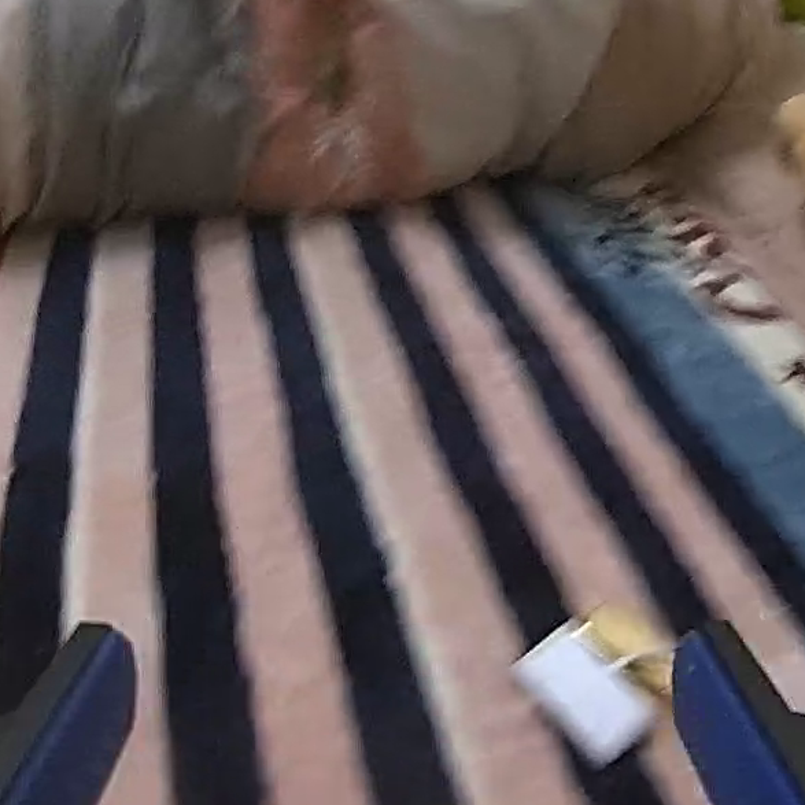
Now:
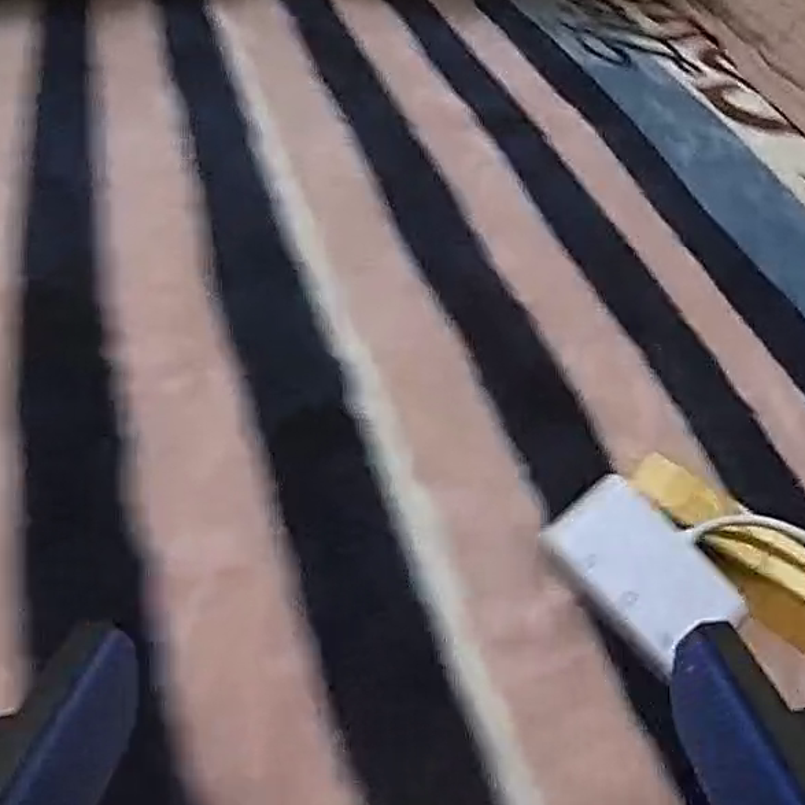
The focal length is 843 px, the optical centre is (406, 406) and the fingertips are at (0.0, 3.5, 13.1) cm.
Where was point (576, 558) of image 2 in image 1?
[536, 681]
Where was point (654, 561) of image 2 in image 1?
[595, 681]
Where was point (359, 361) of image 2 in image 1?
[398, 542]
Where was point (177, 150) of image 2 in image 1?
[268, 376]
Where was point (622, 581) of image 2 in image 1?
[570, 694]
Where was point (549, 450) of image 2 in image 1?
[532, 602]
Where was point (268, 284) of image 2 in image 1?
[334, 486]
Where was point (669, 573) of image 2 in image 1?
[605, 689]
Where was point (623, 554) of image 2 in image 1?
[572, 676]
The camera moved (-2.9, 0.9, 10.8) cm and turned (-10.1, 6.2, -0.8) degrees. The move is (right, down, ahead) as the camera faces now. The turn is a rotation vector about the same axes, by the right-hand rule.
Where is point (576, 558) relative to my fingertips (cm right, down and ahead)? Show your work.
Same point in image 1: (536, 681)
Lens distortion: small
Corrected for the turn = (536, 681) rotated by (10.1, -6.2, 0.8) degrees = (438, 523)
Disparity in x = 438 − 576 = -138 px
Pixels from centre = 438 − 406 = 32 px
Depth = (focal length × move right − pixels from centre × move ahead) / disparity = (843 × (-2.9) − 32 × 10.8) / (-138) = (-2444.7 − 345.6) / (-138) = -2790.3 / (-138) = 20.2 cm
Right of the camera = (x − centre x) × depth / focal length = (576 − 406) × 20.2 / 843 = 4.1 cm
Down from the camera = (y − centre y) × depth / focal length = (558 − 406) × 20.2 / 843 = 3.6 cm
From the fingertips = (right, down, depth) − fingertips = (4.1, 3.6, 20.2) − (0.0, 3.5, 13.1) = (4.1, 0.1, 7.1) cm
If I closed now, would that point be between the fingertips? no
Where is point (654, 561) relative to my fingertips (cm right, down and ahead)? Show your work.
Same point in image 1: (595, 681)
Lens distortion: noticeable, but triangulation still works here
Corrected for the turn = (595, 681) rotated by (10.1, -6.2, 0.8) degrees = (493, 522)
Disparity in x = 493 − 654 = -161 px
Pixels from centre = 493 − 406 = 87 px
Depth = (focal length × move right − pixels from centre × move ahead) / disparity = (843 × (-2.9) − 87 × 10.8) / (-161) = (-2444.7 − 939.6) / (-161) = -3384.3 / (-161) = 21.0 cm
Right of the camera ≈ 6.5 cm
Down from the camera ≈ 4.0 cm
From the fingertips = (right, down, depth) − fingertips = (6.5, 4.0, 21.0) − (0.0, 3.5, 13.1) = (6.5, 0.5, 7.9) cm
If I closed now, would that point be between the fingertips? no
